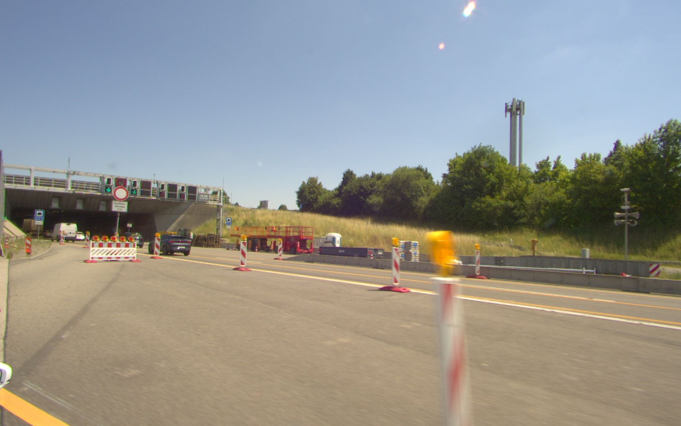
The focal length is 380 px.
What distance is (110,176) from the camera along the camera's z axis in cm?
5107

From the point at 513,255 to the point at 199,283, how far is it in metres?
26.8

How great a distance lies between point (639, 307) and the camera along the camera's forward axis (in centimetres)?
1008

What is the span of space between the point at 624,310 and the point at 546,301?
1.75 metres

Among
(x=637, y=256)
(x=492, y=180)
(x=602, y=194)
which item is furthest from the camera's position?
(x=492, y=180)

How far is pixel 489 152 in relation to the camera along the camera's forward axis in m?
50.8

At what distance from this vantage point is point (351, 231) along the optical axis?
152 ft

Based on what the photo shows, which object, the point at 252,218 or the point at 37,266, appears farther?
the point at 252,218

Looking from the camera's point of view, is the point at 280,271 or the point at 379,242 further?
the point at 379,242

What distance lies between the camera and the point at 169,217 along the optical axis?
75607 mm

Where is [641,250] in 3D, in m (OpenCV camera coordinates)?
(26.37, 3.16, 32.55)

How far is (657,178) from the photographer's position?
34.3 m

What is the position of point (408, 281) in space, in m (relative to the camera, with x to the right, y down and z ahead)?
(2.73, 2.63, 15.03)

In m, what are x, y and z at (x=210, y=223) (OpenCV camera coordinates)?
(-24.90, 1.98, 72.03)

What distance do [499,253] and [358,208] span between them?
150ft

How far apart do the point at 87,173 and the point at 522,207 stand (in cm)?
5514

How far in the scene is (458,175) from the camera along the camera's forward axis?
5206 cm

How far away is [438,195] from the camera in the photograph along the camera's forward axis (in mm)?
57003

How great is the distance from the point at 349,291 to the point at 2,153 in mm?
22827

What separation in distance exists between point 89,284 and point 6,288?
71.5 inches

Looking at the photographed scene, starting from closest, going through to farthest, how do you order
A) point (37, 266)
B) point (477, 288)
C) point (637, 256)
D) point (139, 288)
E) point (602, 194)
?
point (139, 288) < point (477, 288) < point (37, 266) < point (637, 256) < point (602, 194)

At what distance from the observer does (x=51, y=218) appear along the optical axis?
46464mm

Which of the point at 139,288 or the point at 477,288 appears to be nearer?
the point at 139,288
